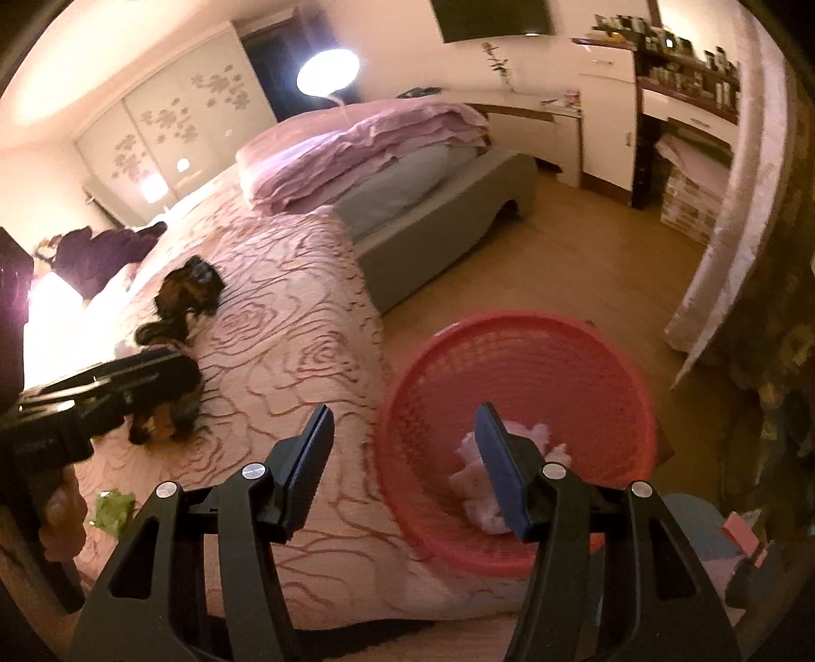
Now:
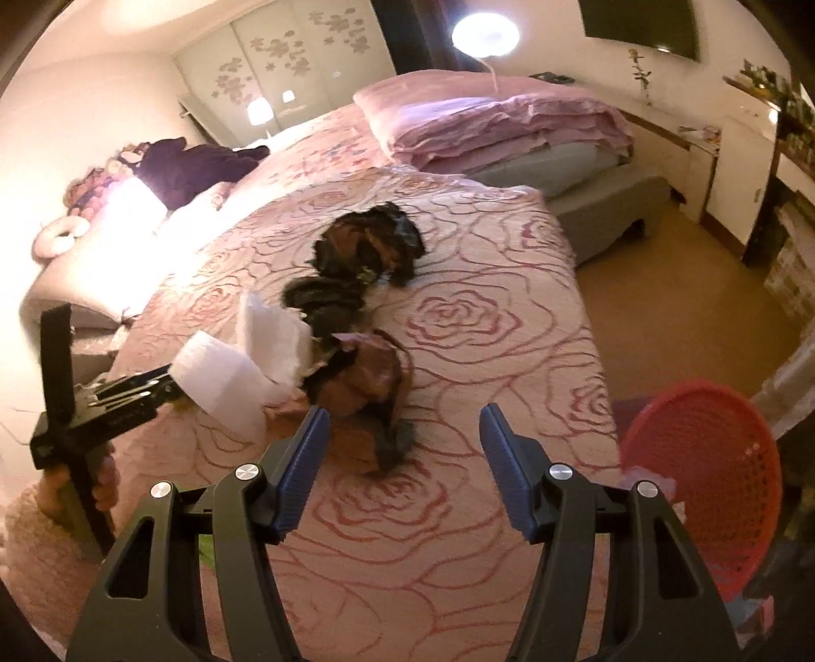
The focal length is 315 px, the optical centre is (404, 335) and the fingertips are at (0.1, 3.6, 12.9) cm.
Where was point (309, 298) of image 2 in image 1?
[146, 334]
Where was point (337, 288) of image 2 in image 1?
[163, 325]
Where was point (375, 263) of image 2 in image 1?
[193, 302]
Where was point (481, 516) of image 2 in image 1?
[240, 455]
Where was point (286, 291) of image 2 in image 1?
[136, 334]
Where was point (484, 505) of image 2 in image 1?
[241, 447]
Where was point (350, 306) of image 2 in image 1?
[173, 335]
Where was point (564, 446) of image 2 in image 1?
[290, 393]
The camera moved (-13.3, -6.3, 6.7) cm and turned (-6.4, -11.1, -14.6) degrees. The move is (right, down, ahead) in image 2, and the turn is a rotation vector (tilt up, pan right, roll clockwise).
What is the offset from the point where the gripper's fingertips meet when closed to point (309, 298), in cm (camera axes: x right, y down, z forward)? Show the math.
Match in image 1: (146, 334)
Lens distortion: too large to triangulate
Depth by eye ≈ 21.0 cm
Right of the camera ≈ -6.5 cm
Down from the camera ≈ -2.6 cm
Offset = (right, down, depth) − fingertips = (-6.5, -2.6, 21.0) − (0.1, 3.6, 12.9) = (-6.6, -6.2, 8.1) cm
Would the fingertips close on that exact spot? no
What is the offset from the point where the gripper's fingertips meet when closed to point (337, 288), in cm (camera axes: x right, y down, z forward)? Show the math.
Match in image 1: (163, 325)
Lens distortion: too large to triangulate
Depth by eye ≈ 22.5 cm
Right of the camera = (x − centre x) × depth ÷ focal length = (337 − 404) × 22.5 ÷ 315 = -4.8 cm
Down from the camera = (y − centre y) × depth ÷ focal length = (288 − 335) × 22.5 ÷ 315 = -3.4 cm
Offset = (right, down, depth) − fingertips = (-4.8, -3.4, 22.5) − (0.1, 3.6, 12.9) = (-4.9, -7.0, 9.6) cm
Would the fingertips close on that exact spot? no
